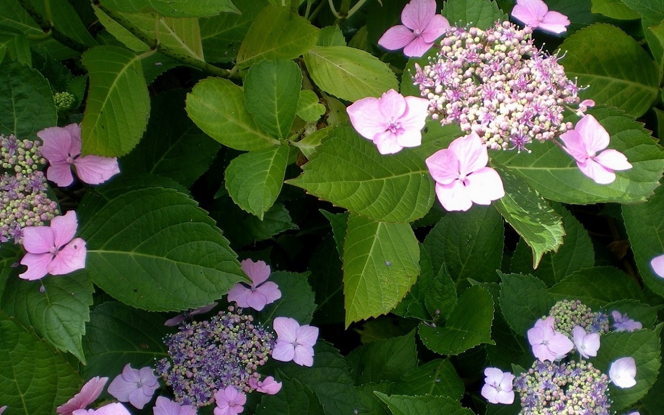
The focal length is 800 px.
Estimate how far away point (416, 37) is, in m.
0.424
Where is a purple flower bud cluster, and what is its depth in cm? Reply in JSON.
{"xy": [498, 85], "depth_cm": 35.6}
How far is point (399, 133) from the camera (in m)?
0.355
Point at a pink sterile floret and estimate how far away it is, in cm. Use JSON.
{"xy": [70, 156], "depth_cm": 40.7}
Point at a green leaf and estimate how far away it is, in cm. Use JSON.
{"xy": [158, 252], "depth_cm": 40.8}
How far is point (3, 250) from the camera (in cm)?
39.1
